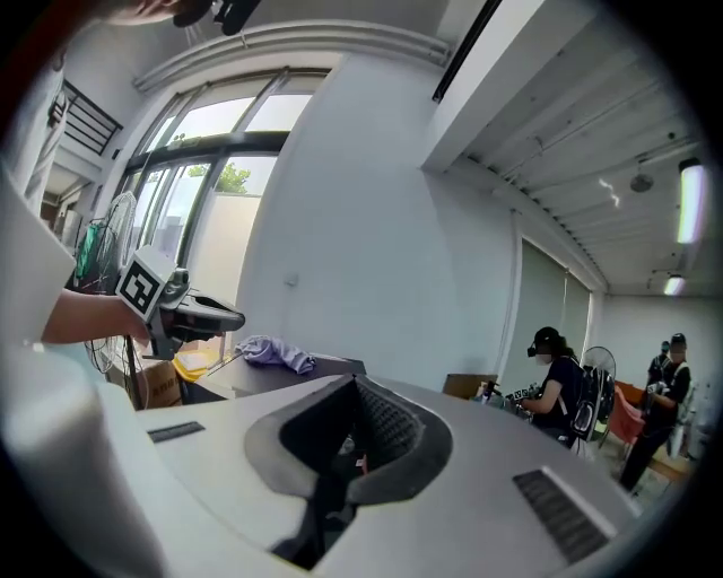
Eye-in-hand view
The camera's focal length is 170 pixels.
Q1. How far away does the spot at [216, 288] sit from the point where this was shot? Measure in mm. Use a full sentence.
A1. The range from the camera to the spot at [216, 288] is 1304 millimeters.

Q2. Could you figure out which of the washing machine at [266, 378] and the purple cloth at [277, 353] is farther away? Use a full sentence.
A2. Of the washing machine at [266, 378] and the purple cloth at [277, 353], the one farther from the camera is the purple cloth.

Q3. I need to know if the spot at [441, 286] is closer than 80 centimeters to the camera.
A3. no

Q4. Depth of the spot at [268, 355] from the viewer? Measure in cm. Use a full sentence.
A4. The z-distance from the camera to the spot at [268, 355] is 64.3 centimeters.

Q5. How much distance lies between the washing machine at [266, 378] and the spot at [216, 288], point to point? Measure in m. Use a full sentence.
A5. Between the washing machine at [266, 378] and the spot at [216, 288], the distance is 1.310 meters.

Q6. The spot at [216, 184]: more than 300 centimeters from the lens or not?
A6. no

